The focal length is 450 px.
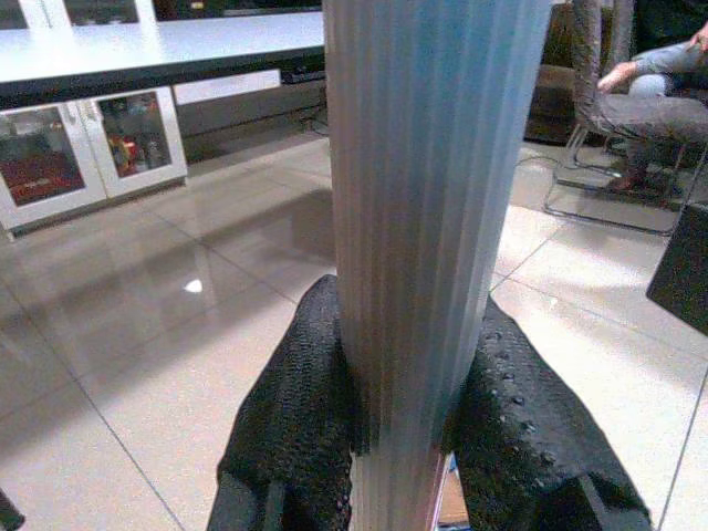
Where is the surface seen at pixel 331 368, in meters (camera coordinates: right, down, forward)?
(-0.003, 0.016, 0.068)

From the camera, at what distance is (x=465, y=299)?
0.188 feet

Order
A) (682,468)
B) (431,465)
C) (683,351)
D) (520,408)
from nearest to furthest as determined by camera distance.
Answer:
1. (520,408)
2. (431,465)
3. (682,468)
4. (683,351)

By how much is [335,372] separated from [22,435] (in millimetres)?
1112

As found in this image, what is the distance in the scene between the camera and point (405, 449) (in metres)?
0.073

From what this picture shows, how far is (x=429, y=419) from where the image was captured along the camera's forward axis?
2.68 inches

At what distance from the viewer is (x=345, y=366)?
7.1cm

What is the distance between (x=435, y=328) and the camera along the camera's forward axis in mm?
58

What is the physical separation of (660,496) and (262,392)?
3.368ft

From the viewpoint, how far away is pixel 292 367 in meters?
0.065

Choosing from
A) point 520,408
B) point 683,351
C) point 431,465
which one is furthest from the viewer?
point 683,351

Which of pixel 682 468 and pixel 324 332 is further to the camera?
pixel 682 468

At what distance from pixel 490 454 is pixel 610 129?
155.7cm

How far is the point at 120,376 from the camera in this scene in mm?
1018

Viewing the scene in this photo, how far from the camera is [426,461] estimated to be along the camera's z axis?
77 millimetres

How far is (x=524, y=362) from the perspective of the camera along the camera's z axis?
2.51 inches

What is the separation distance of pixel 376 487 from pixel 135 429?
0.992 metres

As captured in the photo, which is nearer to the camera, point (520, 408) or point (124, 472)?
point (520, 408)

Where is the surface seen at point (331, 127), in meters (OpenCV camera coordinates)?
(-0.003, -0.017, 0.056)

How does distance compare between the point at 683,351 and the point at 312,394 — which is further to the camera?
the point at 683,351

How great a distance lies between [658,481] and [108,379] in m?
1.160

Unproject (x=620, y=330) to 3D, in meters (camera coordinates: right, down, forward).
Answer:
(0.689, 0.171, 1.116)
